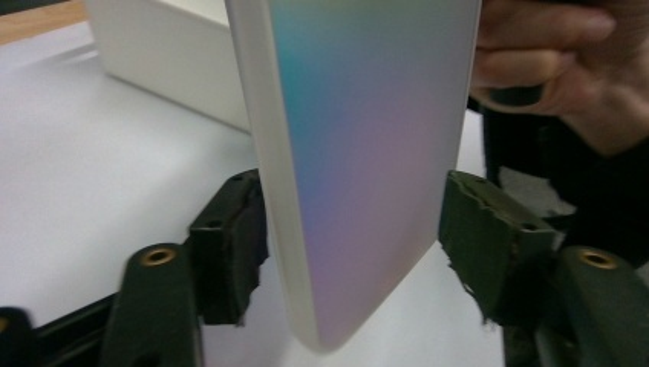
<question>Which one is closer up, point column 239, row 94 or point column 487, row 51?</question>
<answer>point column 487, row 51</answer>
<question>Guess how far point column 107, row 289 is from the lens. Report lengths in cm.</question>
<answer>18.4 cm</answer>
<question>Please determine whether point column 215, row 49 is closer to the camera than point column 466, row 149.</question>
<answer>yes</answer>
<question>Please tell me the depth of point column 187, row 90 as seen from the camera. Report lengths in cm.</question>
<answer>29.7 cm</answer>
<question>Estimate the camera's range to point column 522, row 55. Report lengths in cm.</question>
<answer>15.0 cm</answer>
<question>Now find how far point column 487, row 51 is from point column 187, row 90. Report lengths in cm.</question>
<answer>24.6 cm</answer>
